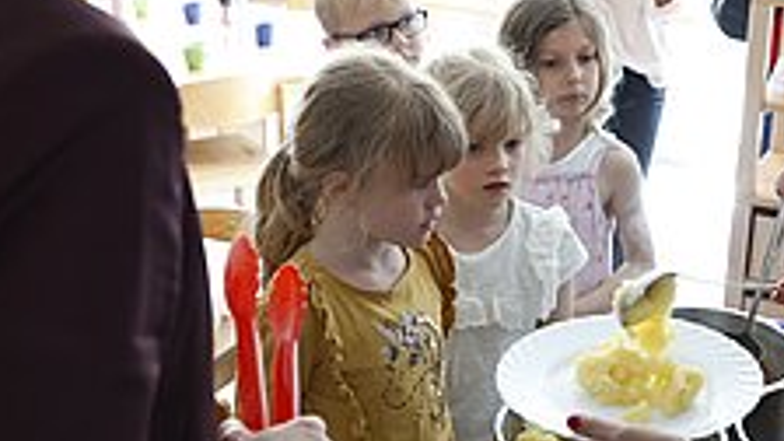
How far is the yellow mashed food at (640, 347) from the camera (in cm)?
127.9
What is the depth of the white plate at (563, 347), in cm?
131.0
